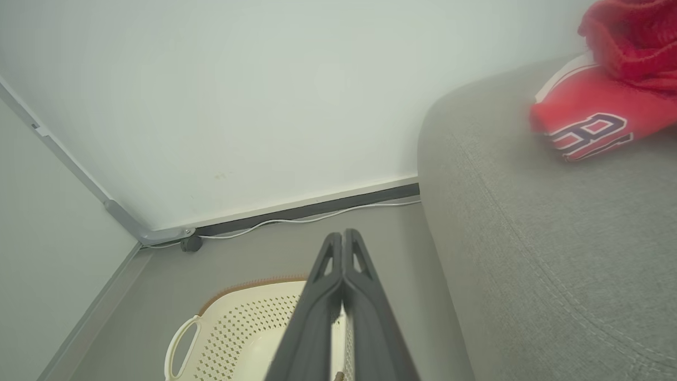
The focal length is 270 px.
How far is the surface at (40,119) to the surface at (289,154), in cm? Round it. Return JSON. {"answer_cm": 66}
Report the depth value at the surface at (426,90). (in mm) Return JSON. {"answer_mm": 631}
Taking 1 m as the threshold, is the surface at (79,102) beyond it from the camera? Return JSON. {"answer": false}
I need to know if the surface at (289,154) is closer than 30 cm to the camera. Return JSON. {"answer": false}
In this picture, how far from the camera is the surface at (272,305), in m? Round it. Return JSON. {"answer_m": 0.53}
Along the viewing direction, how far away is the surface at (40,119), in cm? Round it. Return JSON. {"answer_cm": 67}
